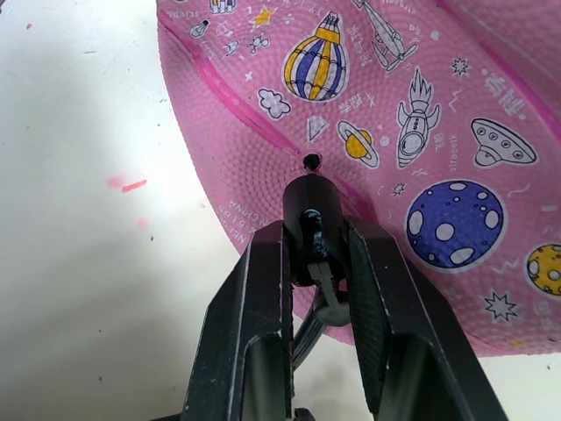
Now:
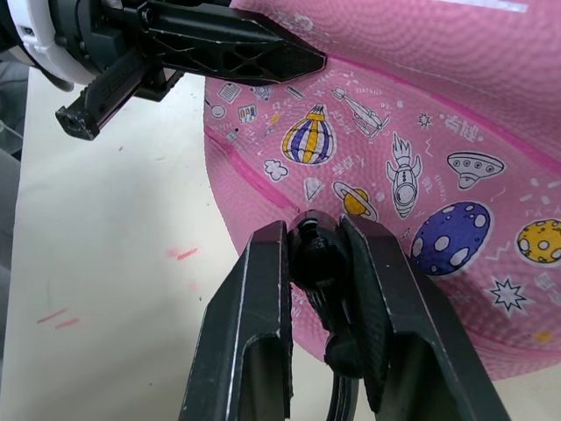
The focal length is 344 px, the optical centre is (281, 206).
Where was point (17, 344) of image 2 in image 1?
out of view
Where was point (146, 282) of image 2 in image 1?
[85, 217]
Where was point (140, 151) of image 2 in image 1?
[60, 34]
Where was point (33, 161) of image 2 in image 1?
out of view
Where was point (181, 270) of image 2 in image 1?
[128, 205]
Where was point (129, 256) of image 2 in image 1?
[58, 182]
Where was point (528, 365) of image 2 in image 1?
moved
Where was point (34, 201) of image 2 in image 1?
out of view
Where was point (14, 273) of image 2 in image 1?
out of view
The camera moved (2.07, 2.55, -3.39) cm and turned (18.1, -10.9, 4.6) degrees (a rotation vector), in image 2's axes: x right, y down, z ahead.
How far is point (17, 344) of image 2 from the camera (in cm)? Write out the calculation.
Same point in image 1: out of view, so can't triangulate
Depth: about 23.5 cm
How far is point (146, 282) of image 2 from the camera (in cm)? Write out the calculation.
Same point in image 1: (85, 217)
Lens distortion: small
Without the rotation = (85, 217) rotated by (-18.1, 10.9, -4.6) degrees = (160, 338)
Parallax in y = 338 - 282 = 56 px
Pixels from centre = 338 - 206 = 132 px
Depth = (focal length * move down - pixels from centre * move ahead) / parallax = (344 * 2.55 - 132 * (-3.39)) / 56 = (877.2 - (-447.48)) / 56 = 1324.68 / 56 = 23.7 cm
